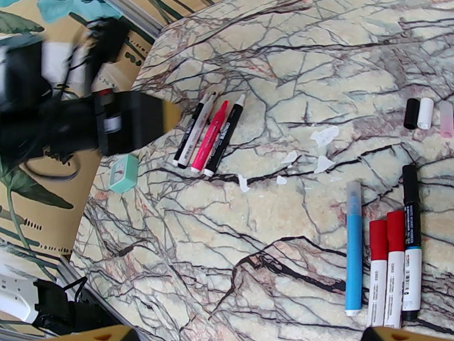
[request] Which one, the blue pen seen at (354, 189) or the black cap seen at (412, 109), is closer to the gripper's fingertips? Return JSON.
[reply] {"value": "blue pen"}
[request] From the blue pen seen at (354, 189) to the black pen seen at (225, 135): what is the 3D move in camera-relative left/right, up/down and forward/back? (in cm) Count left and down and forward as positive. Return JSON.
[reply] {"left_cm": 14, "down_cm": -7, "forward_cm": 14}
